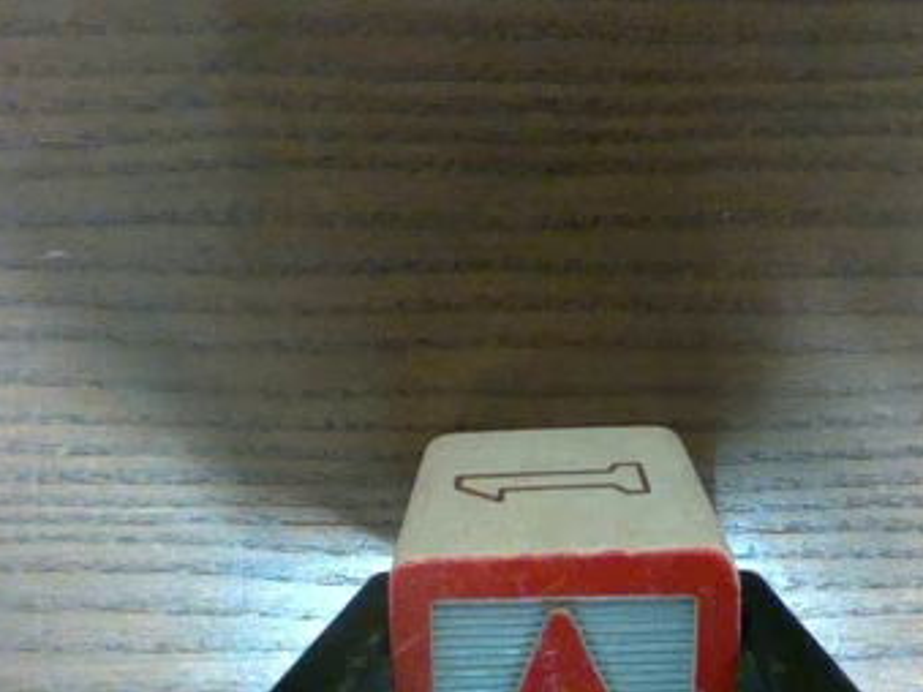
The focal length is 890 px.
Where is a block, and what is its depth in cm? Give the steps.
Position in the image: (562, 576)
Edge pixels: (390, 615), (739, 615)
Size in the image = 739 − 390 = 349 px
Actual size ≈ 3.0 cm
Distance = focal length × actual size / size in the image = 890 × 3.0 / 349 = 7.7 cm
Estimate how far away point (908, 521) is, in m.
0.11
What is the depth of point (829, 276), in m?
0.10
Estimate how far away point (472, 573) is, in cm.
7.4
